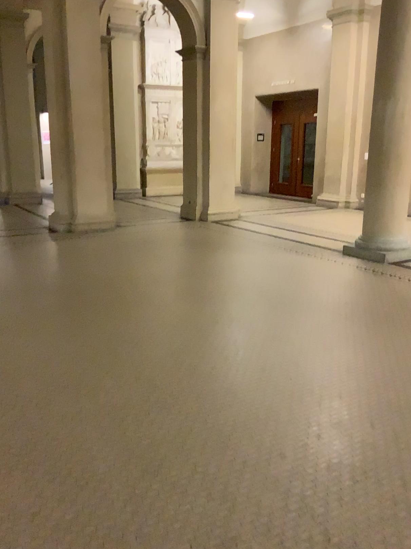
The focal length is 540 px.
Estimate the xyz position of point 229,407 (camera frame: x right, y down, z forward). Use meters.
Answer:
(0.14, 0.77, 3.12)

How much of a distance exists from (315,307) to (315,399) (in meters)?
1.77

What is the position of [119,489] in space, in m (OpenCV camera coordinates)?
(-0.38, 0.95, 2.39)

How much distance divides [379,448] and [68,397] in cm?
177

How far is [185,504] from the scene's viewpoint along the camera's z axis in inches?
90.4

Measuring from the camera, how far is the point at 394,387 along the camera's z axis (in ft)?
11.1

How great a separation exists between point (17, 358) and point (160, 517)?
1.96 metres

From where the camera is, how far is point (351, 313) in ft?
15.7

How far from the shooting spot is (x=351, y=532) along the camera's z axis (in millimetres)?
2138

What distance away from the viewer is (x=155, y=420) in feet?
9.77

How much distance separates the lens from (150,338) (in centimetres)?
416

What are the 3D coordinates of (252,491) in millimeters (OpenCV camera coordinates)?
(205, 953, 2382)

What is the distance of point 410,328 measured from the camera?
442 cm

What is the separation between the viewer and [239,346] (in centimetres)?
402

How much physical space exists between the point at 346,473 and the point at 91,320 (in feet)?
8.63

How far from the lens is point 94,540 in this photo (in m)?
2.09
